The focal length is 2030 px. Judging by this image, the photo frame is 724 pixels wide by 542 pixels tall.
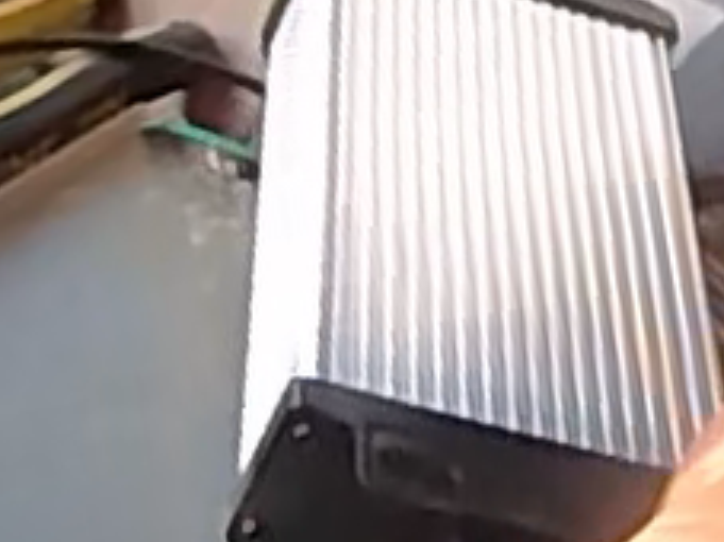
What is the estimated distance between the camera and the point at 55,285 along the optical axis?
0.442 metres

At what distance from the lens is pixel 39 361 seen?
1.418ft

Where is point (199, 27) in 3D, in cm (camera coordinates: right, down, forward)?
(-4.3, -6.4, 53.6)

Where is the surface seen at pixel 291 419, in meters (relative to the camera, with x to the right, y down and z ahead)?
(-0.012, 0.025, 0.349)

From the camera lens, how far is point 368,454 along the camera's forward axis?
1.133 ft

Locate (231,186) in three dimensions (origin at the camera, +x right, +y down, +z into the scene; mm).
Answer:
(-30, -19, 464)

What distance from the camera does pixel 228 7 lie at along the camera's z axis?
1.783 ft

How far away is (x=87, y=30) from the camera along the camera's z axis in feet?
1.744

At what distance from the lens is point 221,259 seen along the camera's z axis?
457mm

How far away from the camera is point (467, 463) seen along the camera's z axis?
34.6 centimetres

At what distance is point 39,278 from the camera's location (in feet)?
1.443

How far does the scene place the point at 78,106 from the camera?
1.660 ft
